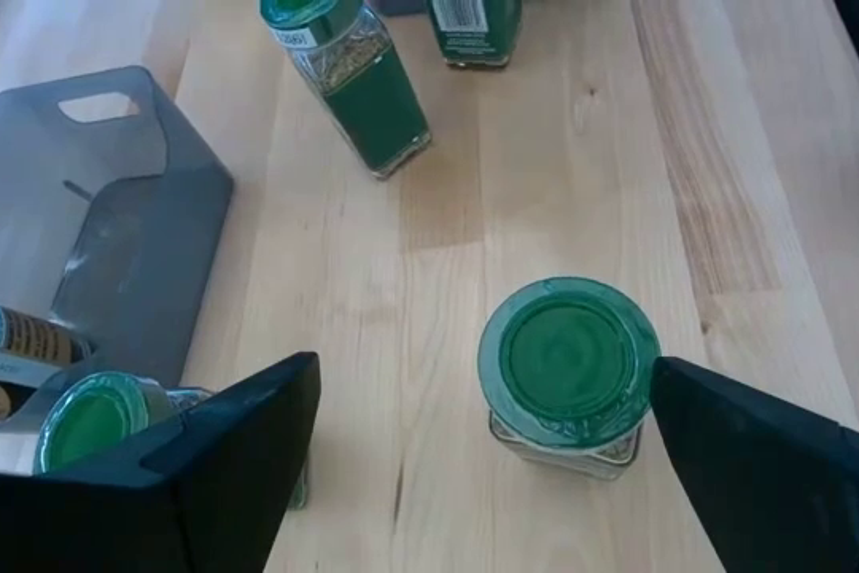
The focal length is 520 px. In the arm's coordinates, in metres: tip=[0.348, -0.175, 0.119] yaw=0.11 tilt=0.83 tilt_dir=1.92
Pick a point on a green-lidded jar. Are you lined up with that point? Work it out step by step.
Green-lidded jar: at (568, 358)
Spot straight below the gripper: (487, 403)
Offset right in the image ≈ 0.020 m
Offset up in the image ≈ 0.010 m
Image right, in the arm's axes = (cos(yaw), sin(yaw)) = (cos(0.11), sin(0.11)) = (0.994, 0.110)
Image up, in the arm's axes = (-sin(yaw), cos(yaw)) = (-0.110, 0.994)
Move = offset right × image right + offset up × image up = 0.020 × (0.994, 0.110) + 0.010 × (-0.110, 0.994) = (0.019, 0.012) m
Goal = tip + move = (0.348, -0.175) + (0.019, 0.012) = (0.367, -0.163) m
Length of the move = √(0.019² + 0.012²) = 0.022 m
Lined up (within 0.02 m)? 0.022 ≥ 0.02, so no
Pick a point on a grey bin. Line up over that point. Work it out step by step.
Grey bin: at (121, 239)
Spot straight below the gripper: (487, 403)
Offset right in the image ≈ -0.251 m
Offset up in the image ≈ 0.146 m
Image right, in the arm's axes = (cos(yaw), sin(yaw)) = (cos(0.11), sin(0.11)) = (0.994, 0.110)
Image up, in the arm's axes = (-sin(yaw), cos(yaw)) = (-0.110, 0.994)
Move = offset right × image right + offset up × image up = -0.251 × (0.994, 0.110) + 0.146 × (-0.110, 0.994) = (-0.266, 0.118) m
Goal = tip + move = (0.348, -0.175) + (-0.266, 0.118) = (0.082, -0.057) m
Length of the move = √((-0.266)² + 0.118²) = 0.291 m
Lined up before moving (within 0.02 m)? 0.291 ≥ 0.02, so no
